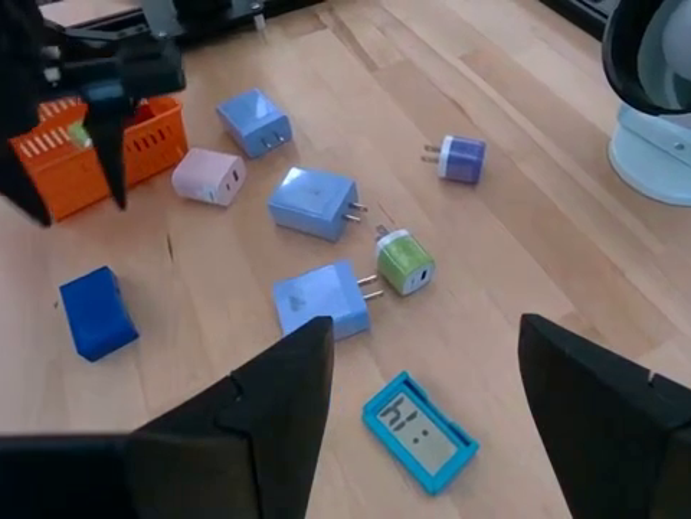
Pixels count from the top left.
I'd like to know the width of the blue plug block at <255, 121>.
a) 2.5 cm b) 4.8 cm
b
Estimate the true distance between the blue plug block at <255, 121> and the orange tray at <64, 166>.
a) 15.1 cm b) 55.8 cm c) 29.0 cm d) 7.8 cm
a
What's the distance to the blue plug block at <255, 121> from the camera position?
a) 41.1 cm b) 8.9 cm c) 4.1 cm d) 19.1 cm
a
